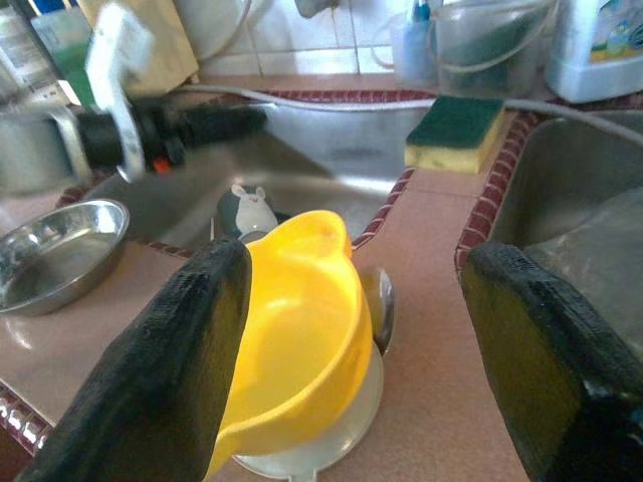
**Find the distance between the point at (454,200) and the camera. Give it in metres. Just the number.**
0.326

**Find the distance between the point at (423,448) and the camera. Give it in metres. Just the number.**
0.189

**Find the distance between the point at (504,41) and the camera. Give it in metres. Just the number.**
0.388

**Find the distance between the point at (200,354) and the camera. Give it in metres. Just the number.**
0.065

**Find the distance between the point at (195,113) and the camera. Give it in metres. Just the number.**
0.312

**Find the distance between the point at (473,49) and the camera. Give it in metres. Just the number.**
0.401

